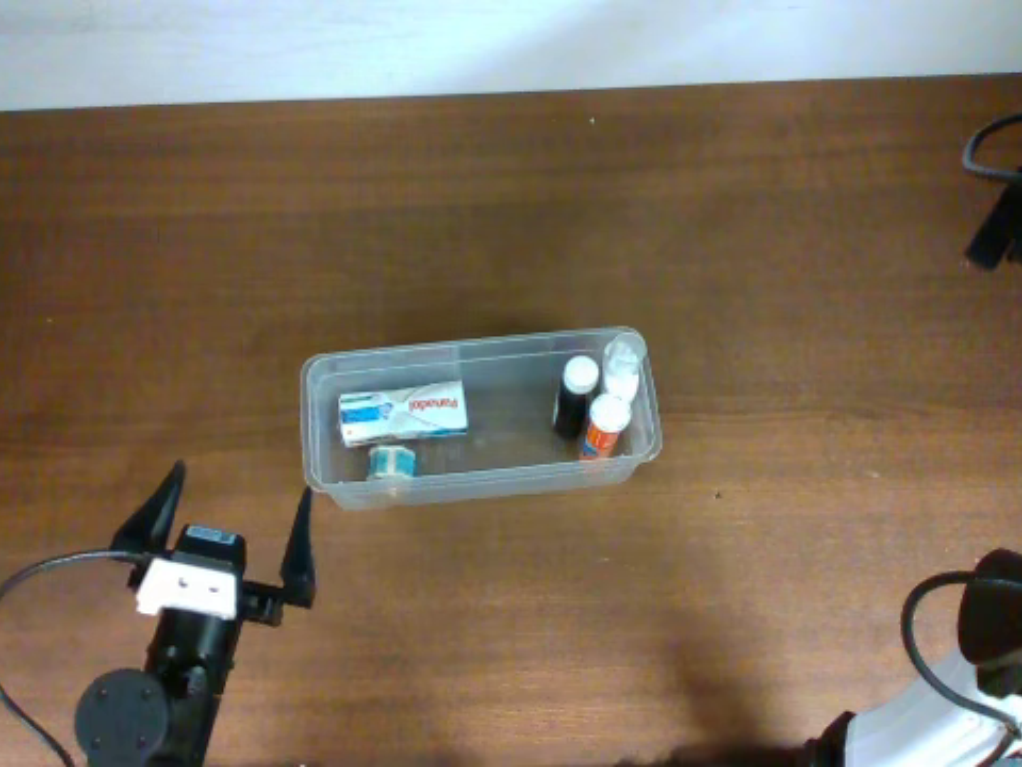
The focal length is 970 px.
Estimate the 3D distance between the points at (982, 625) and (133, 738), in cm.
48.0
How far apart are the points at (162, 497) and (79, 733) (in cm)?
18.1
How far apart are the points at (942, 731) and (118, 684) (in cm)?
49.3
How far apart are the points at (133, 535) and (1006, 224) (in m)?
0.62
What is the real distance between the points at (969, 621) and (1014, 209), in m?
0.28
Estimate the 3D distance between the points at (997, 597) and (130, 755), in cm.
48.9
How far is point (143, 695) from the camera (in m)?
0.58
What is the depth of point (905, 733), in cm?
61.6
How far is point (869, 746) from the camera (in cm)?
65.9
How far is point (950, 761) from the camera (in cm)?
59.6
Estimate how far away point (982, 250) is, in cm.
63.5
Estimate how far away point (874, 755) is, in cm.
65.1
